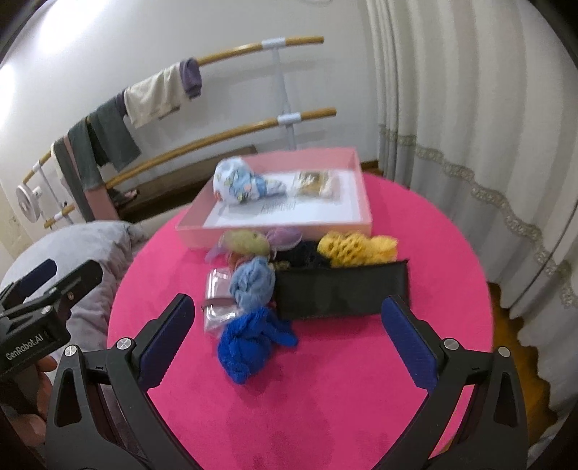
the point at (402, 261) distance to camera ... 202 mm
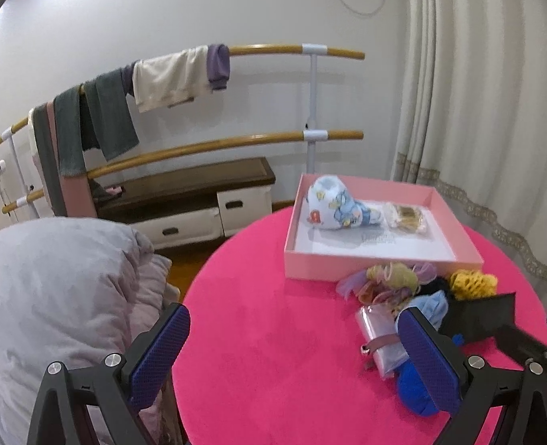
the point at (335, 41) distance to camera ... 1311 mm
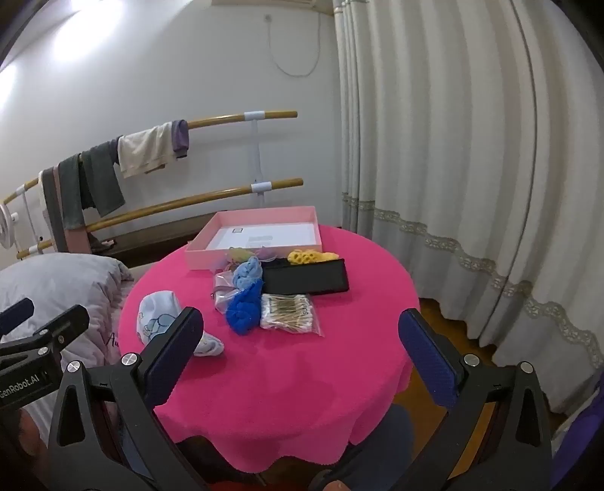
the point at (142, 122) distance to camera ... 1205 mm
